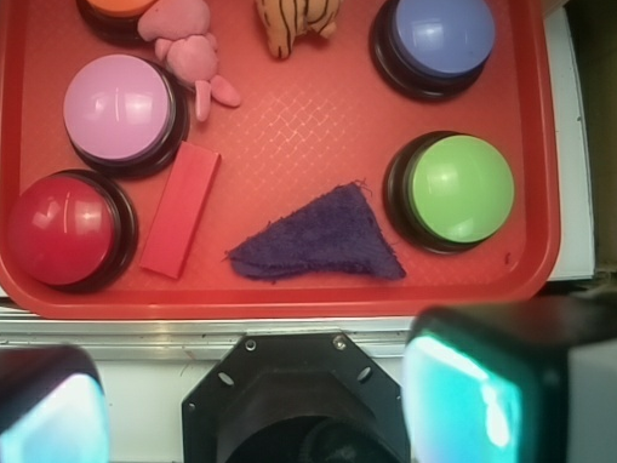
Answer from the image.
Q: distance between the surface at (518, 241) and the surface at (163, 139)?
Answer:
around 26.9 centimetres
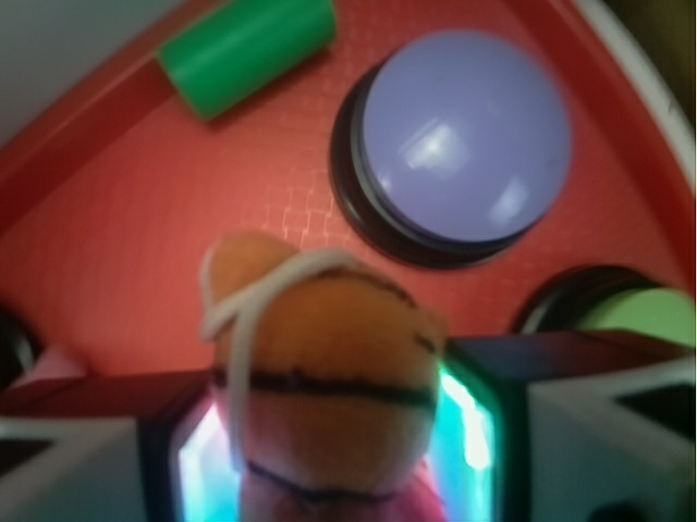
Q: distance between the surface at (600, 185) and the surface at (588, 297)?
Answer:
around 6.1 centimetres
